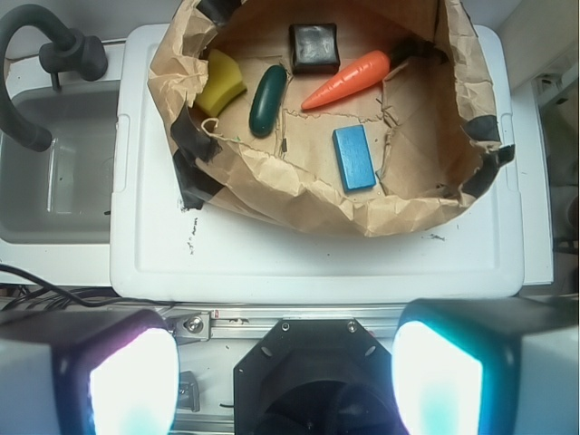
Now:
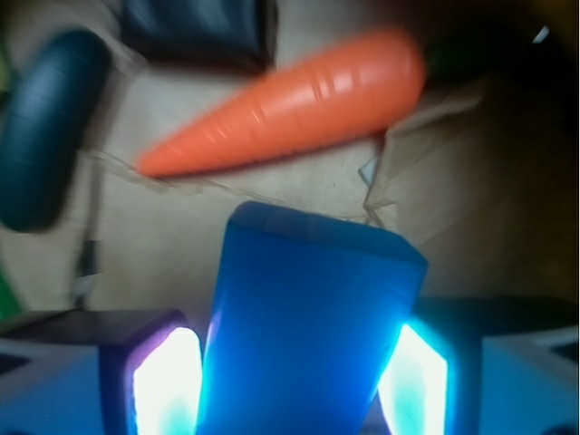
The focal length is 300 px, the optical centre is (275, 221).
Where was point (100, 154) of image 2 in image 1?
[283, 107]
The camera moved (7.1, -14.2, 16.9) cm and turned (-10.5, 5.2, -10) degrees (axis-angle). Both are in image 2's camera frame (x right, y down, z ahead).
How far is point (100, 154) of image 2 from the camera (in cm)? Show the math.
Same point in image 1: (283, 107)
Lens distortion: too large to triangulate
Depth by eye ≈ 11.0 cm
